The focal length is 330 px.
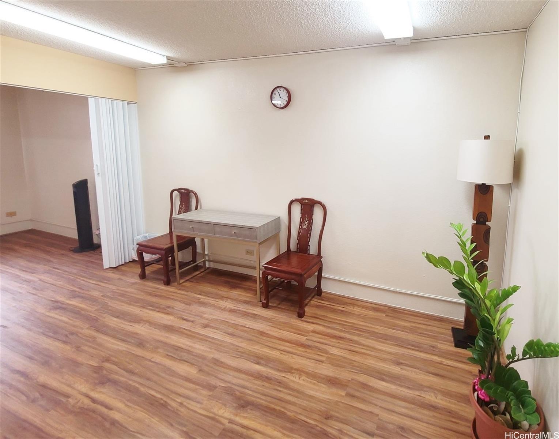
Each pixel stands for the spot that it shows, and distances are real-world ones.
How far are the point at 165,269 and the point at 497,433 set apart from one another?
342 cm

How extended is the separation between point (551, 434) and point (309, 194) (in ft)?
8.77

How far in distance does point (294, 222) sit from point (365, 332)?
144cm

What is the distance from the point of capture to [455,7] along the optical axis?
7.52ft

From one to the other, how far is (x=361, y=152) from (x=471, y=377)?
7.04 feet

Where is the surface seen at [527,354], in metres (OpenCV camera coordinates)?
(1.16, 0.63, 1.54)

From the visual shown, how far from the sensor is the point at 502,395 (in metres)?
1.57

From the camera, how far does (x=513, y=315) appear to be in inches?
95.0

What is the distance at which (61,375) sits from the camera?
2438 mm

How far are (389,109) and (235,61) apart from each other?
72.9 inches

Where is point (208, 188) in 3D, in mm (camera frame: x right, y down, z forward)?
(-926, -408, 4312)

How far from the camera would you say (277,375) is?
243 cm

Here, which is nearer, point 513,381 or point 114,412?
point 513,381

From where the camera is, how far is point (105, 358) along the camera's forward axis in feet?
8.63

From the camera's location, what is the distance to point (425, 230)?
3207 millimetres

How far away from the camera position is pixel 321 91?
11.3ft

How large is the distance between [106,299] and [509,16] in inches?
176

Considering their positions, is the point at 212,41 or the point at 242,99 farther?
the point at 242,99

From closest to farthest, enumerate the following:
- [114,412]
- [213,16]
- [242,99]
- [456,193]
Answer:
[114,412], [213,16], [456,193], [242,99]

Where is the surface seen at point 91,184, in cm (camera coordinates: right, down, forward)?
(-309, -57, 542)

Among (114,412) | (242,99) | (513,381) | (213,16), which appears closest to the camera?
(513,381)

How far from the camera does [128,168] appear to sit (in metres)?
4.61

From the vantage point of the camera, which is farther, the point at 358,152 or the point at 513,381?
the point at 358,152
